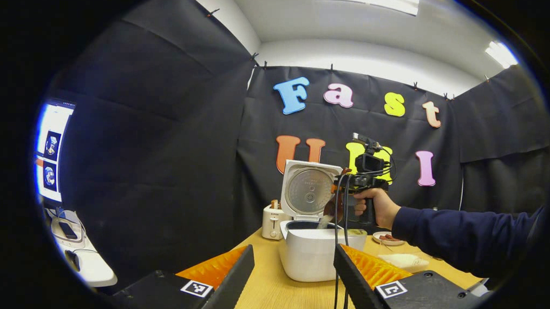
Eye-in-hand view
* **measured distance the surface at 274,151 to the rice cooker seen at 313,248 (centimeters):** 81
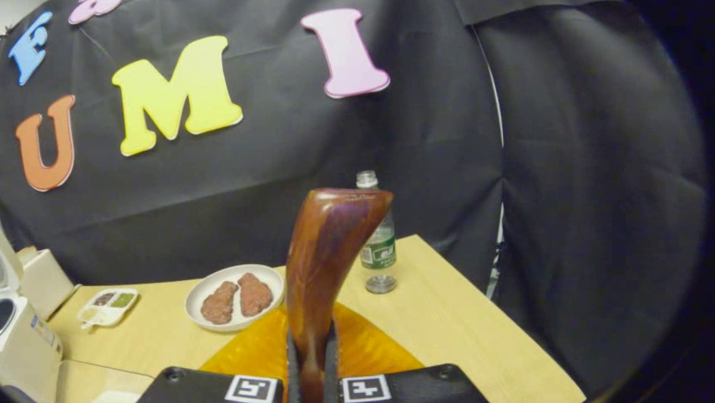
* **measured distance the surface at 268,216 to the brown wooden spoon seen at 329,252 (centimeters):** 59
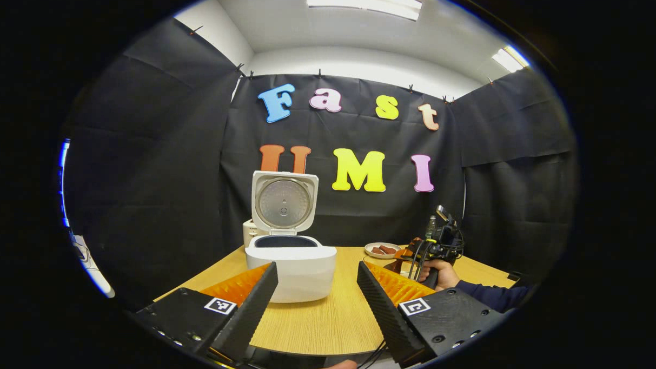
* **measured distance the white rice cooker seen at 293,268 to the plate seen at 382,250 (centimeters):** 64
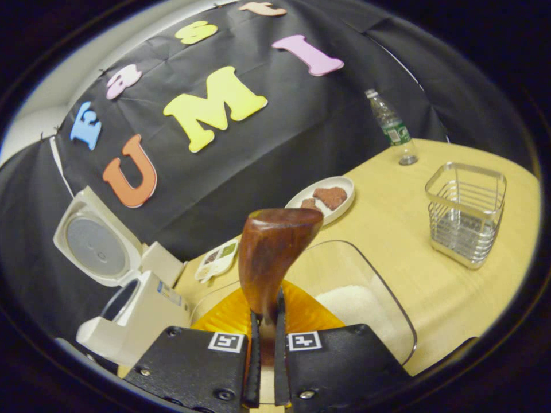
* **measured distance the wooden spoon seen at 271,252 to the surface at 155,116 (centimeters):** 80
